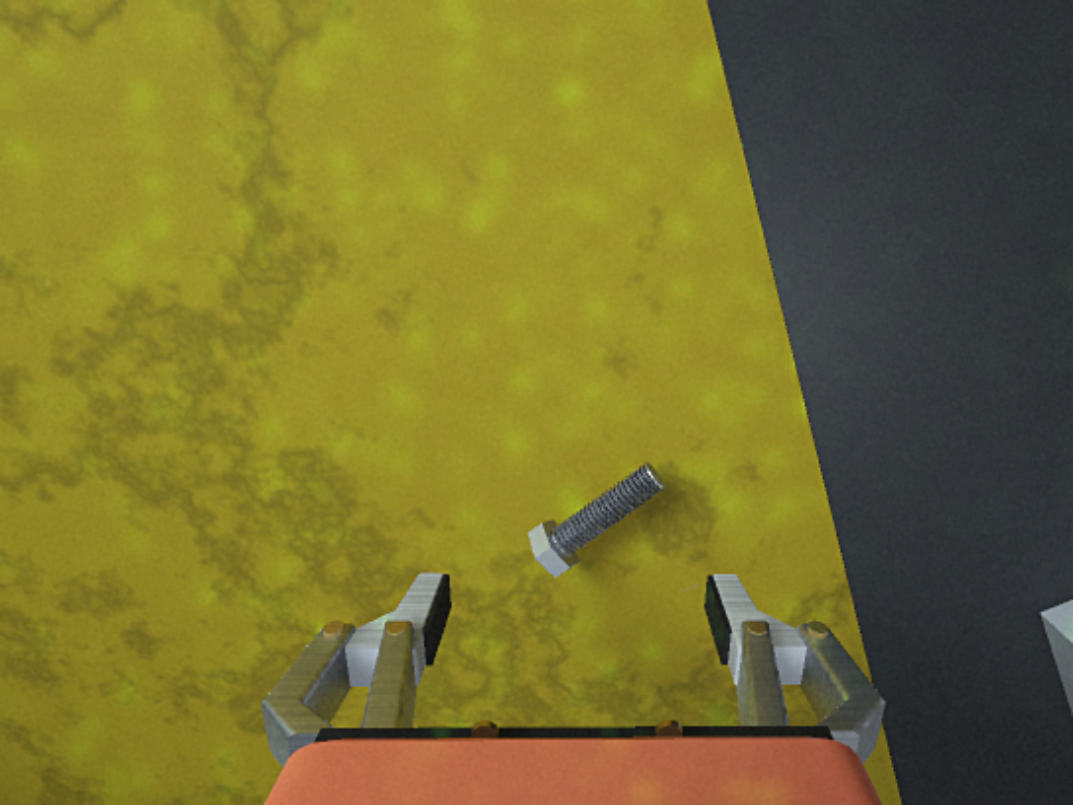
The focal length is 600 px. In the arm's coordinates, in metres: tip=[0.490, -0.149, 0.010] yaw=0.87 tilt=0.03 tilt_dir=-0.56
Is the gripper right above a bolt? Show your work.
Bolt: pixel (592, 519)
Going straight down, the gripper lands at: (579, 498)
Gap right in the picture: about 0.004 m
Gap up in the picture: about 0.000 m
Picture right, in the arm's axes = (cos(yaw), sin(yaw)) = (cos(0.87), sin(0.87)) = (0.645, 0.764)
Picture up, in the arm's axes = (-sin(yaw), cos(yaw)) = (-0.764, 0.645)
Move = gap right * picture right + gap up * picture up = 0.004 * (0.645, 0.764) + 0.000 * (-0.764, 0.645) = (0.003, 0.003) m
New position = tip + move = (0.490, -0.149) + (0.003, 0.003) = (0.493, -0.146) m
Length of the move = sqrt(0.003^2 + 0.003^2) = 0.004 m
Lined up (within 0.02 m)? 0.004 < 0.02, so yes
